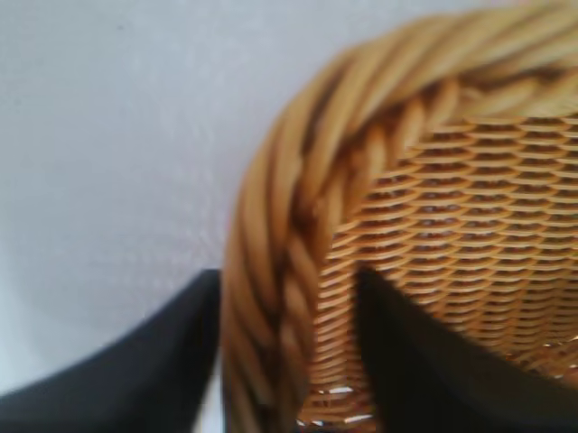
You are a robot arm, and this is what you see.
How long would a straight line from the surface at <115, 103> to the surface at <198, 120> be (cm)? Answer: roughly 2.5 cm
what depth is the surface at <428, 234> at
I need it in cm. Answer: Its depth is about 17.5 cm.
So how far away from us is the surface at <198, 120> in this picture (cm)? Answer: Depth: 15.1 cm.
